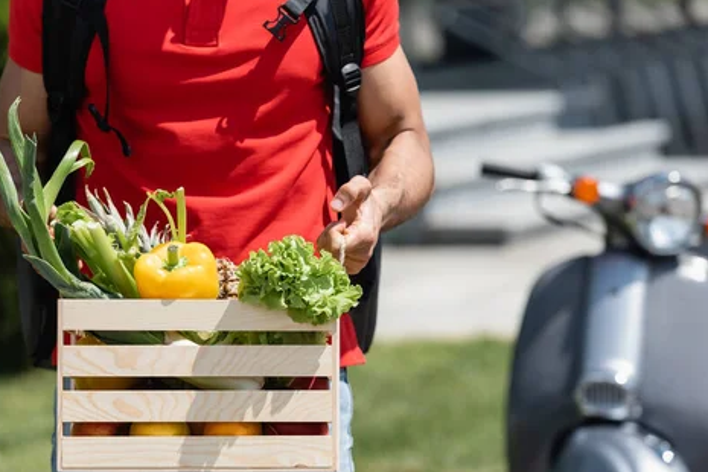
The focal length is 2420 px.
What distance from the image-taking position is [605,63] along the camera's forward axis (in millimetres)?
23111

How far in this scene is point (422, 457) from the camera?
861 centimetres

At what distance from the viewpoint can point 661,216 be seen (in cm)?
616

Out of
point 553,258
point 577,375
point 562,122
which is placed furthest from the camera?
point 562,122

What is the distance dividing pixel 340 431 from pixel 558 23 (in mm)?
21314

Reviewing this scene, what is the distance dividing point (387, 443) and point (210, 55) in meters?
5.31

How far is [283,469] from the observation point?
3460mm

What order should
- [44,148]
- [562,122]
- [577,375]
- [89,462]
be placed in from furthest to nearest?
1. [562,122]
2. [577,375]
3. [44,148]
4. [89,462]

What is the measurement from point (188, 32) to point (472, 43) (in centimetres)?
1962

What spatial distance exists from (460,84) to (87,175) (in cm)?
1915

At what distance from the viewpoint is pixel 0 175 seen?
3.52 metres

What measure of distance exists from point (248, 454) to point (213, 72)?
0.63 metres

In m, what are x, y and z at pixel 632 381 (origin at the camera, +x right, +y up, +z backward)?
(0.68, -0.36, -5.93)

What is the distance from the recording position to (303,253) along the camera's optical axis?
133 inches

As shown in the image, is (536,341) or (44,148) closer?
(44,148)

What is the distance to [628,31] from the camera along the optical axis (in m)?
25.8

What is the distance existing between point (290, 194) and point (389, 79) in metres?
0.32

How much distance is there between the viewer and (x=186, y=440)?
3422 mm

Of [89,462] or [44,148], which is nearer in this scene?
[89,462]

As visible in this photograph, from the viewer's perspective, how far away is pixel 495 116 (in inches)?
754

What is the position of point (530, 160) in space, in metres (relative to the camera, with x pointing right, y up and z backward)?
(1.31, 0.56, -17.97)

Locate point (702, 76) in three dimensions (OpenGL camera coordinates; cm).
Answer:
(361, 165, -2514)

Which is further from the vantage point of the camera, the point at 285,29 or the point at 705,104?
the point at 705,104
